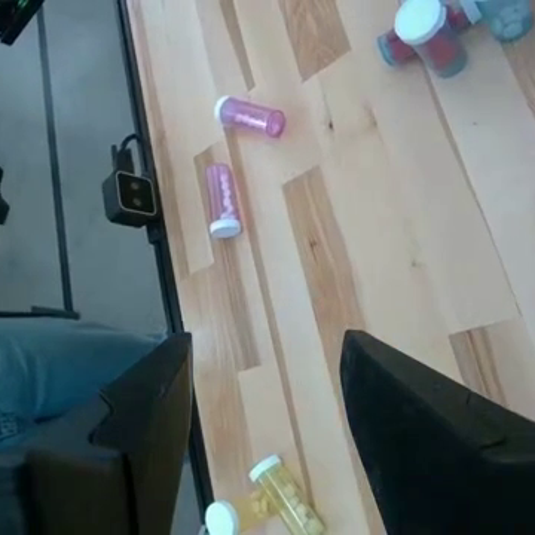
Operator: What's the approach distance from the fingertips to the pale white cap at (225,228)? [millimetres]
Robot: 306 mm
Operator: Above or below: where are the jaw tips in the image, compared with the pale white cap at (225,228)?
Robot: below
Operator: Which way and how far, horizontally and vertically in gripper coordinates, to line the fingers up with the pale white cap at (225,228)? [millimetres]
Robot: 8 mm to the left / 56 mm down
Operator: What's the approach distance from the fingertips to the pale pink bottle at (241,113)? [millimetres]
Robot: 343 mm
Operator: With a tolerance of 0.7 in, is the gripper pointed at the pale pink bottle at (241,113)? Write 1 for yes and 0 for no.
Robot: 0
